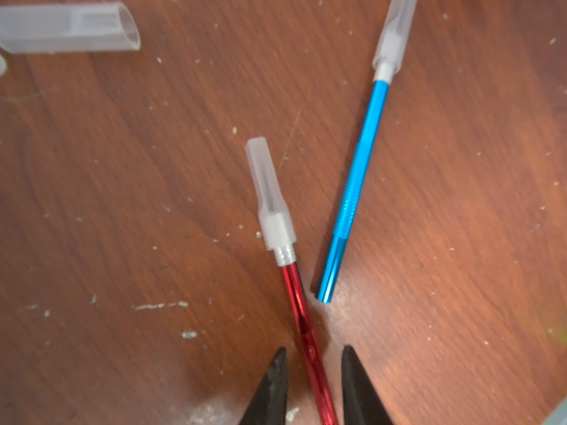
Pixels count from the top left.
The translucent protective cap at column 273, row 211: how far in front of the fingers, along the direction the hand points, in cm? 2.7cm.
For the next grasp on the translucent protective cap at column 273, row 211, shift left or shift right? Left.
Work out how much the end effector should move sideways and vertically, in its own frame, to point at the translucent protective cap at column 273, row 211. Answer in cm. Left 1.8cm, up 4.6cm.
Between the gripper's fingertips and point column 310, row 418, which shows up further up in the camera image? The gripper's fingertips.
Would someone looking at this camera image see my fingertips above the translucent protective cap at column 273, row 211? No.
